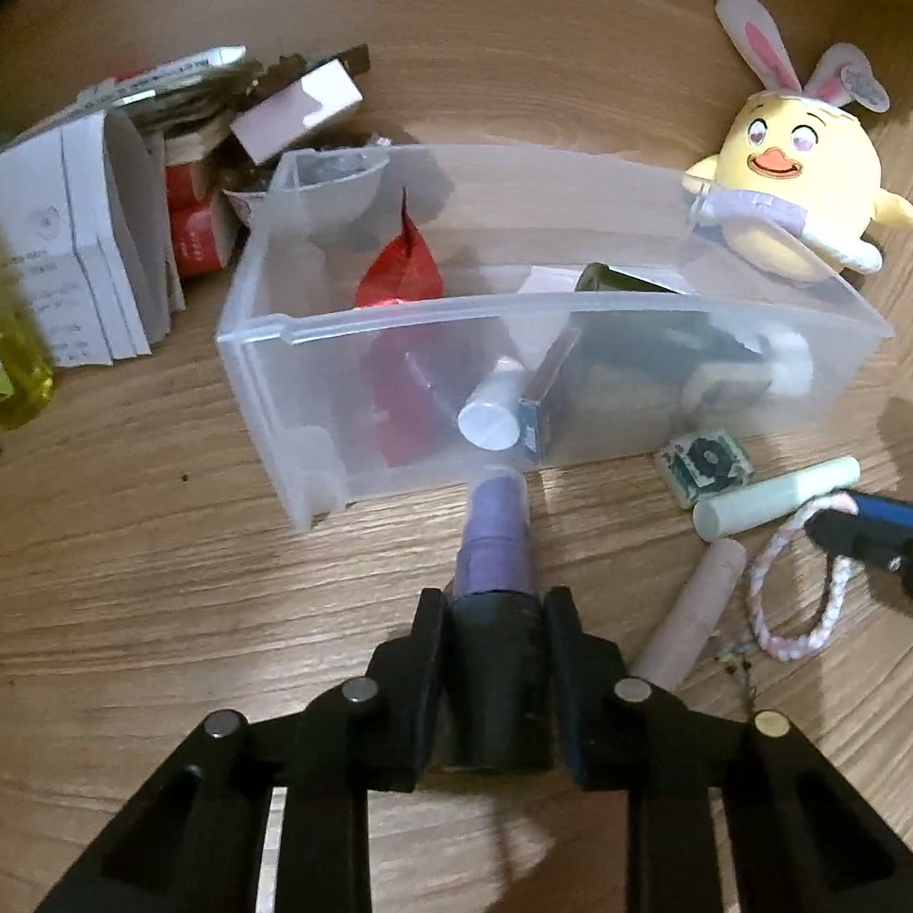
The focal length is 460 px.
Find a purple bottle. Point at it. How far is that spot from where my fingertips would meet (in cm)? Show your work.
Where the fingertips would meet: pixel (497, 607), depth ≈ 13.1 cm
Purple bottle: pixel (495, 537), depth ≈ 13.0 cm
Ahead = object depth − fingertip depth = 13.0 − 13.1 = -0.1 cm
Right of the fingertips ≈ -0.1 cm
Down from the fingertips ≈ -2.1 cm
Straight-line distance = √(ahead² + right² + down²) = √((-0.1)² + (-0.1)² + (-2.1)²) = 2.1 cm
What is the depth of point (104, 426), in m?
0.155
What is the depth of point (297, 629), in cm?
12.3
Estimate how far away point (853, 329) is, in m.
0.140
